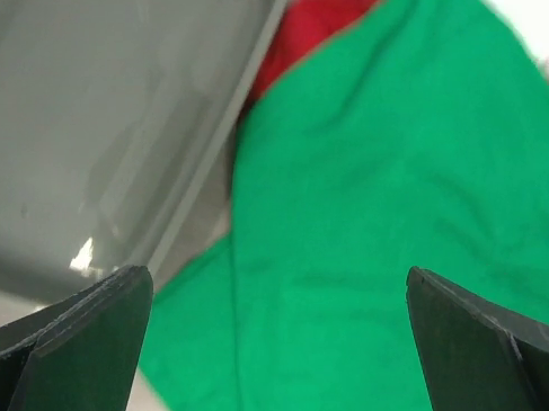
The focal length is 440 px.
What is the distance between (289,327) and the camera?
1.281 ft

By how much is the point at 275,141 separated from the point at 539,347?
0.297m

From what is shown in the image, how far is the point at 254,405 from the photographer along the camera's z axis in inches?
15.03

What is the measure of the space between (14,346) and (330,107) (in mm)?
300

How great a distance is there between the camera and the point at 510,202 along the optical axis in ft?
1.210

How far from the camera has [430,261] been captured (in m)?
0.372

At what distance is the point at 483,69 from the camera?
341 millimetres

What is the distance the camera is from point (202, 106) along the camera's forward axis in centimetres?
39.7

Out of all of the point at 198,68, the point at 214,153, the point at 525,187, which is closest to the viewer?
the point at 214,153

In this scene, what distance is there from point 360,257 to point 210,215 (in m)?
0.136

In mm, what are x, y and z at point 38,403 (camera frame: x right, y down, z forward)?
(-44, 37, 81)

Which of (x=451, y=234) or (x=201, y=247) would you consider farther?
(x=201, y=247)

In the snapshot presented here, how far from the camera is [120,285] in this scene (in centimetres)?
12.3

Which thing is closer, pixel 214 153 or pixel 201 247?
pixel 214 153

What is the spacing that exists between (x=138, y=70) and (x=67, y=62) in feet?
0.200

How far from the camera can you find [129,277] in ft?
0.430

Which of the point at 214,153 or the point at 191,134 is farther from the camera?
the point at 191,134

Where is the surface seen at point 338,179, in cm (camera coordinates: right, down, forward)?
(5.2, -2.1, 35.6)

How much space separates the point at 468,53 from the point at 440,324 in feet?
0.944

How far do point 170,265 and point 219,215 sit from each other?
6.0 centimetres

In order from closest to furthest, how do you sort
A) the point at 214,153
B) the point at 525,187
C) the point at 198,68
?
the point at 214,153, the point at 525,187, the point at 198,68

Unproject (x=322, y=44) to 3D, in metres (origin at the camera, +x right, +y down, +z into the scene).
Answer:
(0.038, -0.126, 0.350)

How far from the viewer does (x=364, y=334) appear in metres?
0.392
